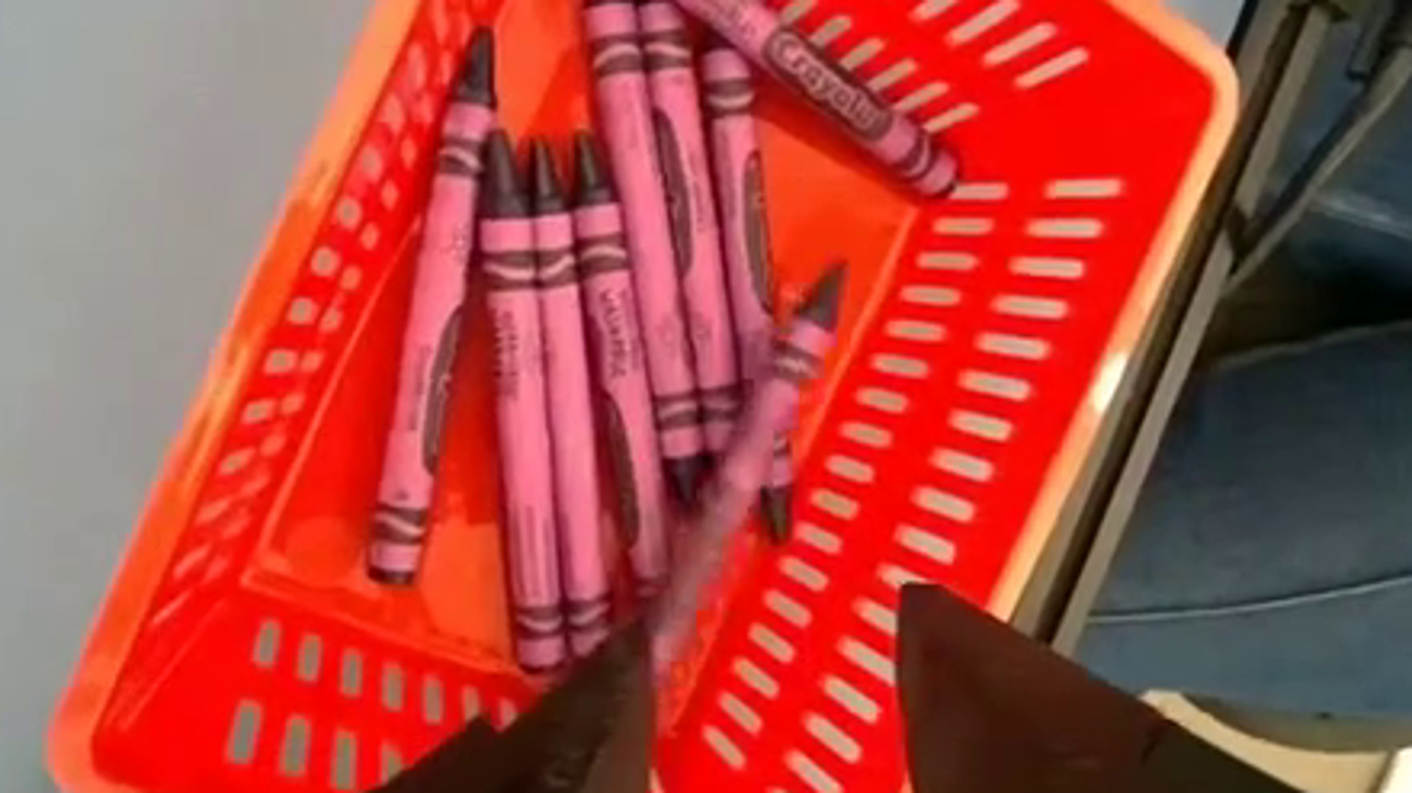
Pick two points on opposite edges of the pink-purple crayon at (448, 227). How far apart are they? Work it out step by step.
True span: about 8.9 cm
Opposite edges: (390, 581), (482, 30)
Span in pixels = sqrt((482 - 390)^2 + (581 - 30)^2) = 559 px
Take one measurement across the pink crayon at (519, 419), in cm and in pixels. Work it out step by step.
True span: about 9.2 cm
Opposite edges: (499, 129), (537, 670)
Span in pixels = sqrt((537 - 499)^2 + (670 - 129)^2) = 542 px
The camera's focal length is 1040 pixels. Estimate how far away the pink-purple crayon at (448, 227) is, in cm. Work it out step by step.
Depth = focal length * true span / span in pixels = 1040 * 8.9 / 559 = 16.6 cm
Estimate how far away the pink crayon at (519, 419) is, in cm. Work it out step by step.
Depth = focal length * true span / span in pixels = 1040 * 9.2 / 542 = 17.7 cm
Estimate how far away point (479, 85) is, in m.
0.16
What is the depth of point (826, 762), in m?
0.17
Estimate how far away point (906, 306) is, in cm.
19.3
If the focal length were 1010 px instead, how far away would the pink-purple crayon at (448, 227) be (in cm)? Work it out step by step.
Depth = focal length * true span / span in pixels = 1010 * 8.9 / 559 = 16.1 cm
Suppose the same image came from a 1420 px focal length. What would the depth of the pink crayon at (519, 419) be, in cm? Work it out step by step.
Depth = focal length * true span / span in pixels = 1420 * 9.2 / 542 = 24.1 cm
